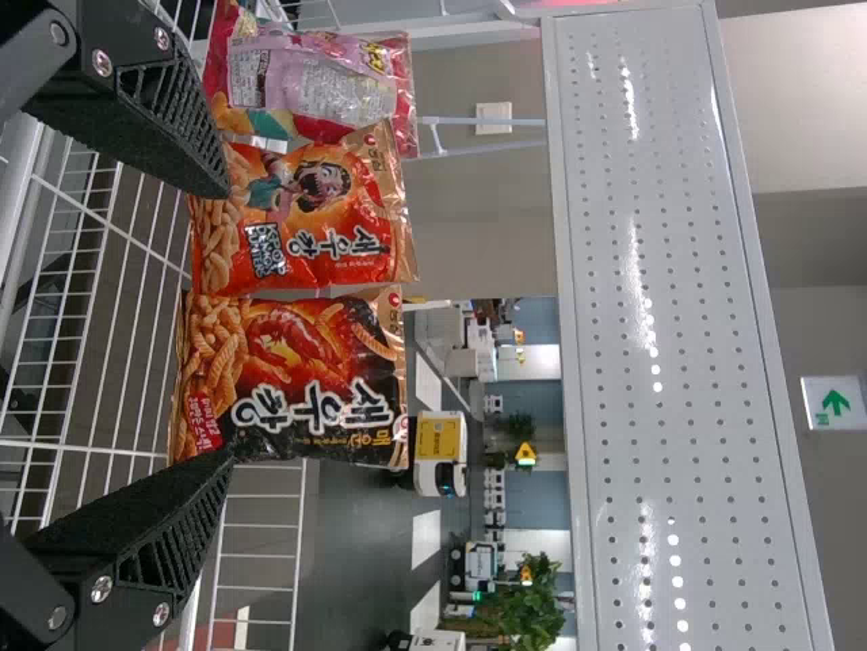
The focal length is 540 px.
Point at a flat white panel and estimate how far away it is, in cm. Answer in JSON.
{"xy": [664, 339], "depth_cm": 49.1}
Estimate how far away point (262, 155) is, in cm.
52.7
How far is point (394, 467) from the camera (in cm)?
49.3
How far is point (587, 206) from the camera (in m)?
0.538
